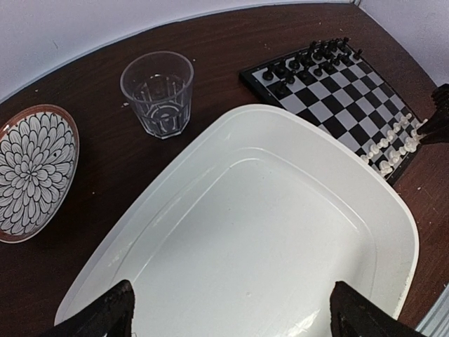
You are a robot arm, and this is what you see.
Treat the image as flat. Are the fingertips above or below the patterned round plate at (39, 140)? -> Below.
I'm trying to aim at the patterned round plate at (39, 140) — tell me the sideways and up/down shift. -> 297 mm to the left, 21 mm up.
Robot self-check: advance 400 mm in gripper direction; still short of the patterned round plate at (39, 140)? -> No.
